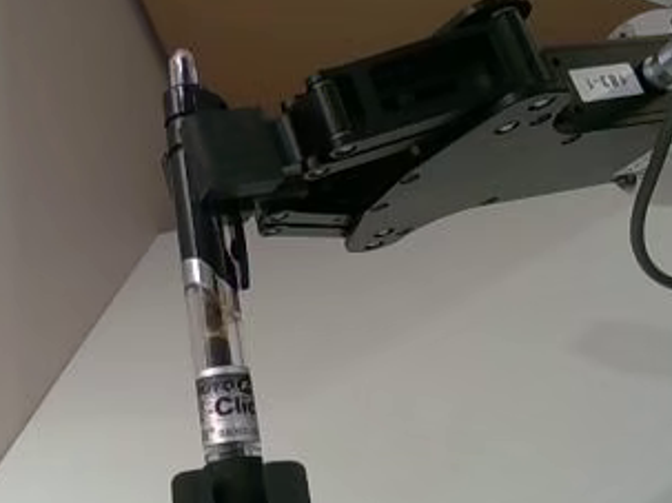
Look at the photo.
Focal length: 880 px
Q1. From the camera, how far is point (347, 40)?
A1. 810 millimetres.

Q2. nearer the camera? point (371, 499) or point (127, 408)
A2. Point (371, 499).

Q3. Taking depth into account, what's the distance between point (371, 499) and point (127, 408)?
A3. 194 millimetres.

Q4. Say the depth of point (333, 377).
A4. 557 millimetres.

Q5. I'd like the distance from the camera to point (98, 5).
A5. 815 millimetres.

